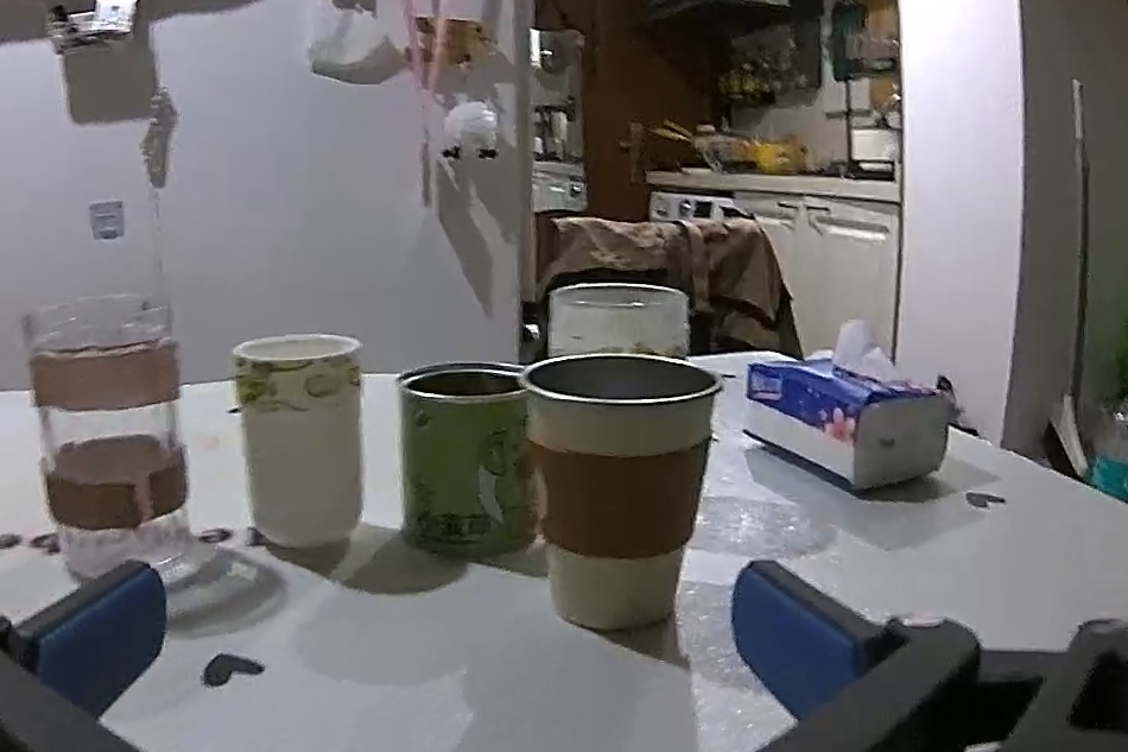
**Question:** From the camera's point of view, is the beige cup at (618, 428) or the tissue pack farther away?
**Answer:** The tissue pack

**Question:** The beige cup at (618, 428) less wide than 8 cm? Reply YES or NO.
**Answer:** YES

**Question:** dist the tissue pack at (875, 434) to the beige cup at (618, 428)?
**Answer:** Approximately 24.0 cm

**Question:** What's the biggest dimension of the beige cup at (618, 428)?
**Answer:** Approximately 11.7 cm

